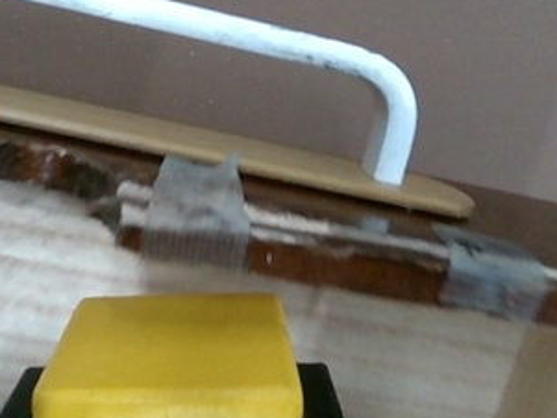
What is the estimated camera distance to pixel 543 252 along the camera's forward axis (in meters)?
0.158

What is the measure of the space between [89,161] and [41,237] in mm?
62

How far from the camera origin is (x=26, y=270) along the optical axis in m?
0.198

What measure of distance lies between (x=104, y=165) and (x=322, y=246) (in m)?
0.046

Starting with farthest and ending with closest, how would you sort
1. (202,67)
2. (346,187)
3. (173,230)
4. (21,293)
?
(202,67) > (21,293) > (346,187) > (173,230)

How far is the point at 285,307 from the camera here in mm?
209

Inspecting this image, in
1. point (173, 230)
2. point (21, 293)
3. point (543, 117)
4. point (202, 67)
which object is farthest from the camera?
point (543, 117)

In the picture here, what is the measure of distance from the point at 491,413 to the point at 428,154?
0.429ft

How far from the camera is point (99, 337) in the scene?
15.2 centimetres

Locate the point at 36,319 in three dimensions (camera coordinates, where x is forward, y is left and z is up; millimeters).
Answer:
(203, 69, -31)

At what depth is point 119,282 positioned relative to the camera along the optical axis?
20.2 cm

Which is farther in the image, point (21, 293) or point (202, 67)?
point (202, 67)

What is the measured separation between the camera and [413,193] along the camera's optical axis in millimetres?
168

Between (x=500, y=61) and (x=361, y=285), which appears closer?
(x=361, y=285)

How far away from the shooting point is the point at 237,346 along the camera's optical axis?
150 millimetres

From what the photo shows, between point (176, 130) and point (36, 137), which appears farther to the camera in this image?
point (176, 130)

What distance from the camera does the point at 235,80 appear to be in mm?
303

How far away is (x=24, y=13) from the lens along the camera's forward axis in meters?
0.281

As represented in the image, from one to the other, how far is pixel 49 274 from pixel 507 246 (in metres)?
0.121

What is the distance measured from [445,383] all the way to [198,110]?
0.494 feet

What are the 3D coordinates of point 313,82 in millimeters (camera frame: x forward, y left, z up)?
(307, -15, 55)

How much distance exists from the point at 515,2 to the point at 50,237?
8.73 inches

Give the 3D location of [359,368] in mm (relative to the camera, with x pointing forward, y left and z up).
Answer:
(219, -23, -47)
